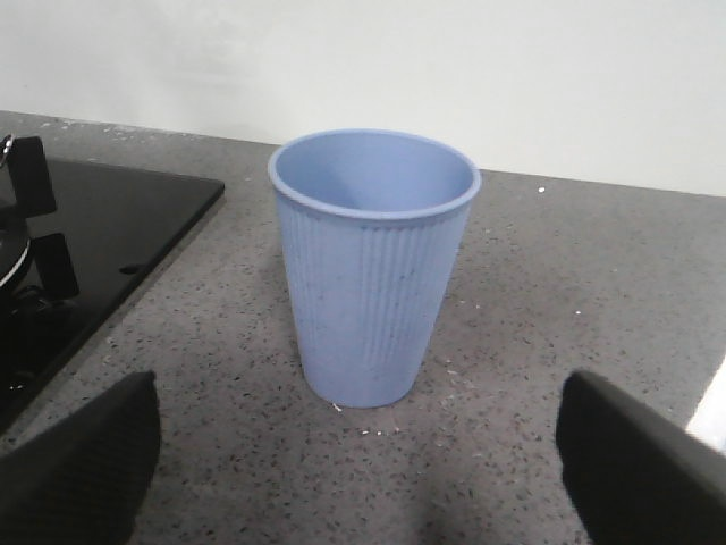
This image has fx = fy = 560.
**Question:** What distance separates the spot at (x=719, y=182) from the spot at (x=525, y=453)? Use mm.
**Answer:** 376

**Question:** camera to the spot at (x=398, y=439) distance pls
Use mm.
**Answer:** 240

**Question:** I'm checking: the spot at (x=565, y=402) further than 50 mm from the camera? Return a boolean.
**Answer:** true

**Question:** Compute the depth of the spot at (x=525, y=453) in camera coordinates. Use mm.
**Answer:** 240

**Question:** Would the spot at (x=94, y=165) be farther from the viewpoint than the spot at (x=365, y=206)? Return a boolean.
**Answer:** true

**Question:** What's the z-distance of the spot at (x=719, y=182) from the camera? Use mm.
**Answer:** 487

